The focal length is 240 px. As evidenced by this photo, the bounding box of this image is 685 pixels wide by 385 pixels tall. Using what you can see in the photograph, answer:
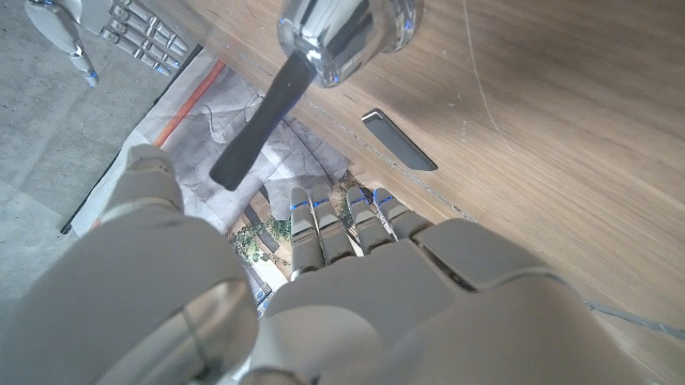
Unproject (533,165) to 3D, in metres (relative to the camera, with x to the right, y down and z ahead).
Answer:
(0.126, -0.019, 0.153)

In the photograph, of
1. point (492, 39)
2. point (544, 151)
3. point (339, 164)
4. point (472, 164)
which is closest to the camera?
point (492, 39)

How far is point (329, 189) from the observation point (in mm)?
676

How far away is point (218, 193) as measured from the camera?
0.794 meters

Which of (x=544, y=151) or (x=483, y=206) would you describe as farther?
(x=483, y=206)

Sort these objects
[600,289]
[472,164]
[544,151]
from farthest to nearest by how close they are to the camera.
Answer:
[600,289]
[472,164]
[544,151]

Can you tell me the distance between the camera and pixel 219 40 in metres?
0.544

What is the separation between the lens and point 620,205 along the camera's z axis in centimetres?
13.1

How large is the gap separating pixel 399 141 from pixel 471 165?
0.268 feet

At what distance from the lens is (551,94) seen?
10.6cm

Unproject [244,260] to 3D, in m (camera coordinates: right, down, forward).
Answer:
(-0.268, 0.166, 0.695)

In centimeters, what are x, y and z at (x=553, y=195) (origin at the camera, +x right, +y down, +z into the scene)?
(14.9, -0.2, 16.4)

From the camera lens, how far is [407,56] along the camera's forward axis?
150mm

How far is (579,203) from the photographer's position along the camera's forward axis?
0.154 m

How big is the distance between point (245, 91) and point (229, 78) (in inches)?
3.70

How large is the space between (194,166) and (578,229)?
3.060 ft

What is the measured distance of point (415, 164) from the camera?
29.3 centimetres

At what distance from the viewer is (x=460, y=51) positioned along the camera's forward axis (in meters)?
0.120

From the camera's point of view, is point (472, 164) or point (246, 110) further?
point (246, 110)

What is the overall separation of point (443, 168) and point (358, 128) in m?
0.148

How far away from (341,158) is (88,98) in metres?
0.856

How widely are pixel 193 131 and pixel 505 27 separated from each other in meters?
0.965

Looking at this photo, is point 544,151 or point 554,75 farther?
point 544,151
